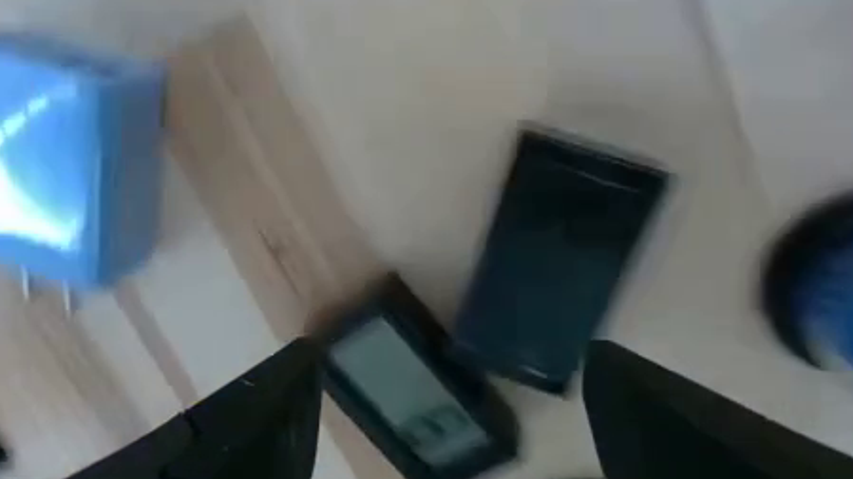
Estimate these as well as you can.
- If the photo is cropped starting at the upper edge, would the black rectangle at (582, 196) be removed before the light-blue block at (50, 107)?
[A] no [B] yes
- A
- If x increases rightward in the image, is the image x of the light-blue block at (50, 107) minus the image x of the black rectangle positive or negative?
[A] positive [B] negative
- B
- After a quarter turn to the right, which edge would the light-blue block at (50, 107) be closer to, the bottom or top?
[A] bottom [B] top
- B
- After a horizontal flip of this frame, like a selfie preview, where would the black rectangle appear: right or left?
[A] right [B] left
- B
